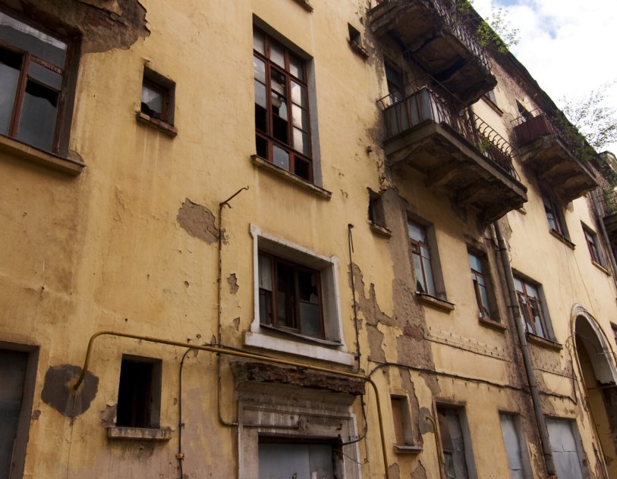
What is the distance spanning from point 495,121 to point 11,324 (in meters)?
15.2

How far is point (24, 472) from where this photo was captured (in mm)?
4658

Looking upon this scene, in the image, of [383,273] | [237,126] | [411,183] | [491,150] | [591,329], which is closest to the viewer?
[237,126]

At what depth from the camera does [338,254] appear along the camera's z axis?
887cm

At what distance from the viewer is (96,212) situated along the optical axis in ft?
19.6

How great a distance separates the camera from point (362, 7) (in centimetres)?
1242

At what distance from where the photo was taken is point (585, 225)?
20.3m

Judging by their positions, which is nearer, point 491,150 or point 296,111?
point 296,111

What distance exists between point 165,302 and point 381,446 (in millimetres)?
3932

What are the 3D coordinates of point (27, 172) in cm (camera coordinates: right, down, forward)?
(-275, -66, 550)

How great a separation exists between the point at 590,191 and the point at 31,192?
20.4m

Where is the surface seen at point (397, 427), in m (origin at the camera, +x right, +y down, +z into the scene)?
(1.36, 2.88, 8.75)

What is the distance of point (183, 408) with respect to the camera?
19.6 ft

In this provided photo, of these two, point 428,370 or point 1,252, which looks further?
point 428,370

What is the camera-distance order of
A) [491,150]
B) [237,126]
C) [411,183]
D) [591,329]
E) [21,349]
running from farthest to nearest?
[591,329]
[491,150]
[411,183]
[237,126]
[21,349]

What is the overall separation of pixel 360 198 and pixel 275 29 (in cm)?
327

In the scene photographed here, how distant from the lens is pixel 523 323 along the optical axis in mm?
13289

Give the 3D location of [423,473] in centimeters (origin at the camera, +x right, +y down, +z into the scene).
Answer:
(173, 353, 866)

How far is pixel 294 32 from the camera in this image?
10.1 m

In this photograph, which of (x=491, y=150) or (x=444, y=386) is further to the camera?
(x=491, y=150)

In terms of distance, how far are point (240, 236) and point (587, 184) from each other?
49.3ft

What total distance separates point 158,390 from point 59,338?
45.9 inches

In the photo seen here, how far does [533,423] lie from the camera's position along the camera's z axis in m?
11.9
